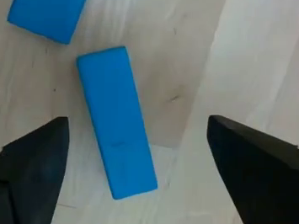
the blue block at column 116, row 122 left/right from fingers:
0.9 cm left.
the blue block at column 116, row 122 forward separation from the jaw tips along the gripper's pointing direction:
1.7 cm.
